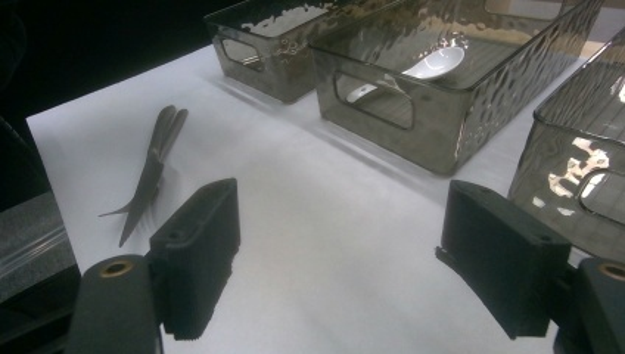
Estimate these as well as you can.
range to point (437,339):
17 centimetres
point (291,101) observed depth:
36 centimetres
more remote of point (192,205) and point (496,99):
point (496,99)
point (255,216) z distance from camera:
25 centimetres
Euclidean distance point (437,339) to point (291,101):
28 centimetres
